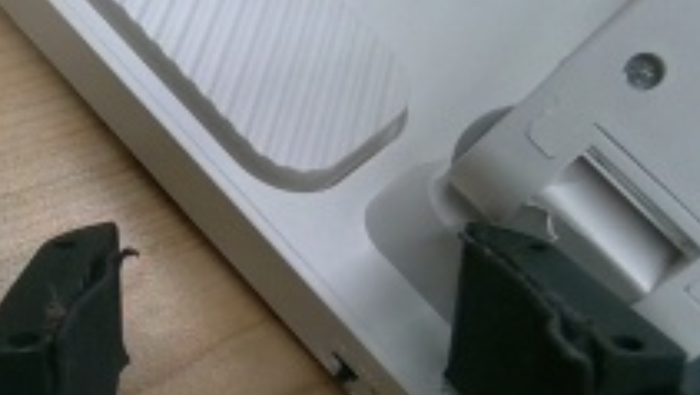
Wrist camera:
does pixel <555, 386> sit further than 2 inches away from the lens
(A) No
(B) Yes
(B)
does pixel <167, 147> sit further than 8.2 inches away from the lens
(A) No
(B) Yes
(A)
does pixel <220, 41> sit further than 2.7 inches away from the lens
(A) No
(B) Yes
(B)
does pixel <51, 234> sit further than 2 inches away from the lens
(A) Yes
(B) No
(A)
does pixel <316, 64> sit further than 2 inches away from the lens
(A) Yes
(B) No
(A)
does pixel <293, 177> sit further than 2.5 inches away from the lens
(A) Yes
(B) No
(A)
